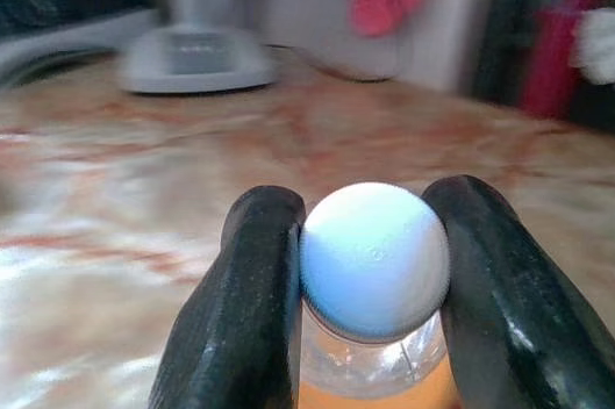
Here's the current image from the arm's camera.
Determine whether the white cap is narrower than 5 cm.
Yes.
